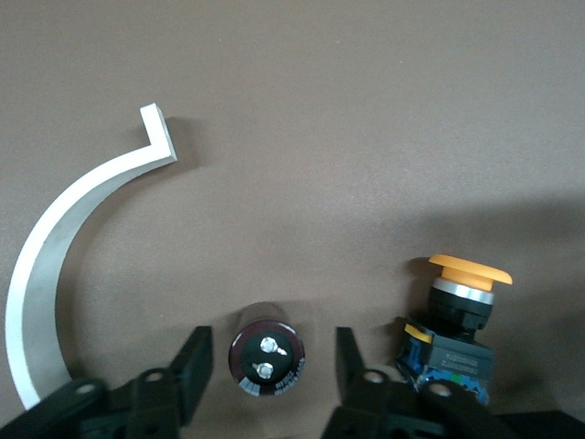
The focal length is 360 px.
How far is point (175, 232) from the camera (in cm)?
17.9
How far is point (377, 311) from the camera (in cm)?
18.9
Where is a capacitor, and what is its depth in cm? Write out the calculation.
Location: (267, 349)
Endpoints: (229, 348), (303, 348)
Size in pixels = 303 - 229 = 74 px
Real size ≈ 2.8 cm
Distance = focal length * real size / size in pixels = 360 * 2.8 / 74 = 13.6 cm
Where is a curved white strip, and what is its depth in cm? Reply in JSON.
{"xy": [35, 358], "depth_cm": 15.1}
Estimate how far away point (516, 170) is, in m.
0.205
